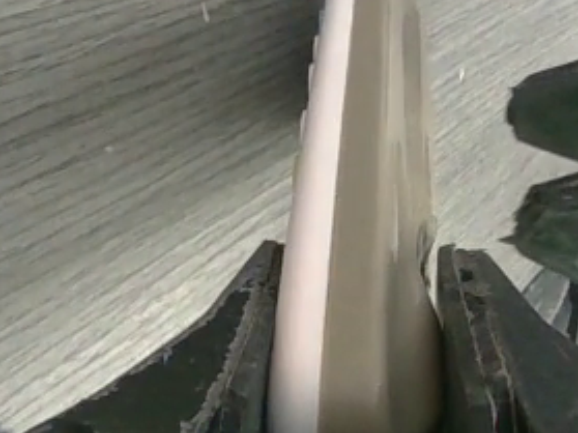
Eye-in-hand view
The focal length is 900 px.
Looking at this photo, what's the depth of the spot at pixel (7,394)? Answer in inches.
It's about 6.4 in away.
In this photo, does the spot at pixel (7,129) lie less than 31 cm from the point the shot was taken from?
Yes
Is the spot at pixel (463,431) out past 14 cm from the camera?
No
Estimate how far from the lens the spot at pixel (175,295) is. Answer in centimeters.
It's about 19.2 cm away.
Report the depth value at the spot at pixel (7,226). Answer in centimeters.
It's 15.1 cm away.
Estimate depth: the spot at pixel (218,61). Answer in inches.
7.1 in, roughly.
